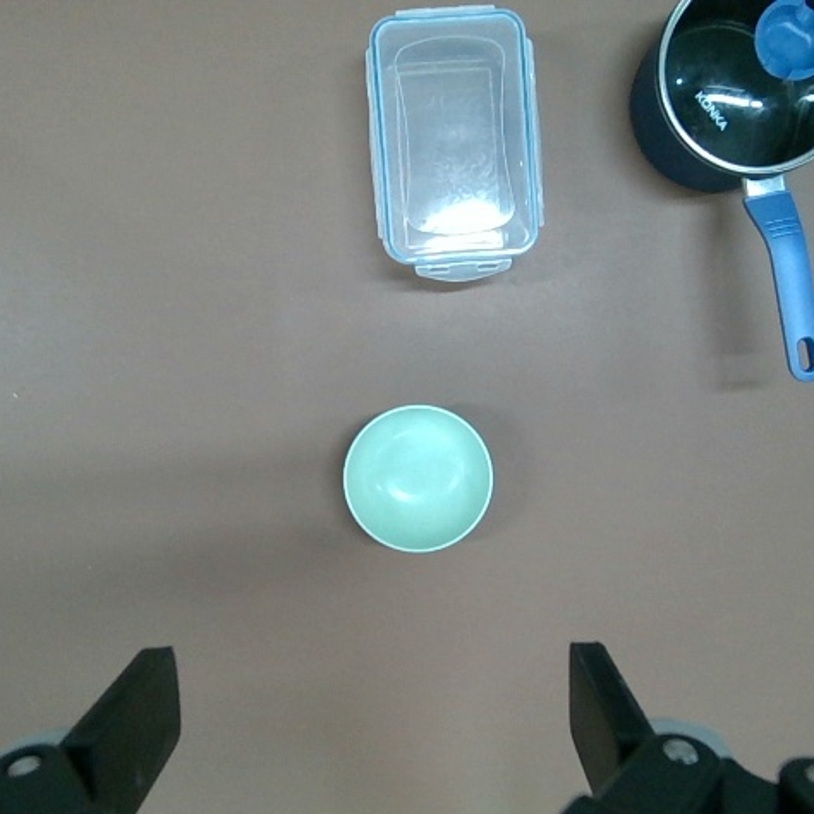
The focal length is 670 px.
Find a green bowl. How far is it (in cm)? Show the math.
Pixel: (419, 471)
Opposite edges: (344, 479), (492, 479)
Apparent size = 492 - 344 = 148 px
Physical size ≈ 13.8 cm
Depth = focal length × physical size / apparent size = 670 × 13.8 / 148 = 62.5 cm
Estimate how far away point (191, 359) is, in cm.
62.9
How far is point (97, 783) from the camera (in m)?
0.113
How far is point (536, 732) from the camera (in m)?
0.660
